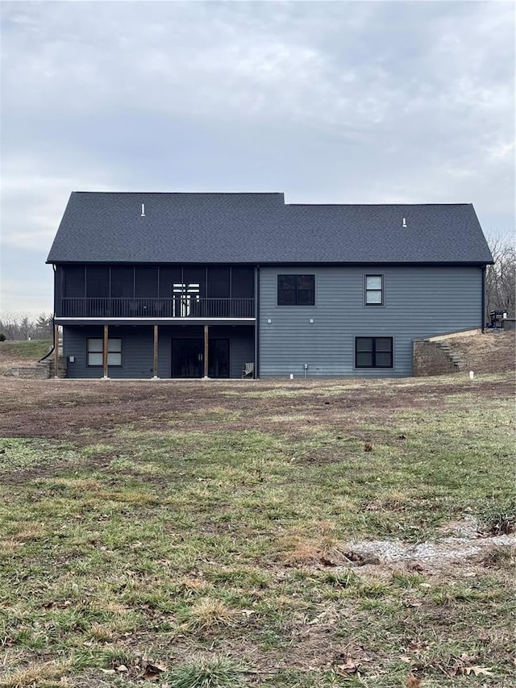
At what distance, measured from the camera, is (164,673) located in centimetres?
268

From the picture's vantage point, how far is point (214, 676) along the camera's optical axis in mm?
2617

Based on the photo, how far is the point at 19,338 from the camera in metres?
66.6

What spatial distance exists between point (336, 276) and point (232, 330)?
16.4 feet

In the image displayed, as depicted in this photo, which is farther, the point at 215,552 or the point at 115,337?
the point at 115,337

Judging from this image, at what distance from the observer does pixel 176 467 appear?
691 centimetres

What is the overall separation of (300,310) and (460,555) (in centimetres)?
2132

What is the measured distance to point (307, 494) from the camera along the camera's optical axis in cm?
566

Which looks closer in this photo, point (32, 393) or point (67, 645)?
point (67, 645)

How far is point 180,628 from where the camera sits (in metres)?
3.10

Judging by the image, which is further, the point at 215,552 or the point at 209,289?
the point at 209,289

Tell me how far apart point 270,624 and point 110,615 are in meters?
0.84

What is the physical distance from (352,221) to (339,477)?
22.3 m

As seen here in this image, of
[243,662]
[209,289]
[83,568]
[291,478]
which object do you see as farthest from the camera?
[209,289]

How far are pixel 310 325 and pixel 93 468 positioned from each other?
62.2 ft

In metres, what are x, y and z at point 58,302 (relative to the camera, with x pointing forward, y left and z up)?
(24.92, 8.10, 1.67)

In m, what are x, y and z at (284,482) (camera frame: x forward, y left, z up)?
(6.15, -0.26, -1.39)

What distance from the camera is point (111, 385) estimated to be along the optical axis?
20203 millimetres

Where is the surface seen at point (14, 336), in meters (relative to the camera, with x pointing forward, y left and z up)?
(67.06, 26.63, 0.79)

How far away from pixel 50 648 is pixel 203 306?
73.9 feet

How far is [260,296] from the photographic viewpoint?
82.8 feet

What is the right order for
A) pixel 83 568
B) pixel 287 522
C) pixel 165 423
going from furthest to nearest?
1. pixel 165 423
2. pixel 287 522
3. pixel 83 568

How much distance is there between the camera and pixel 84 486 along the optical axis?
19.5ft
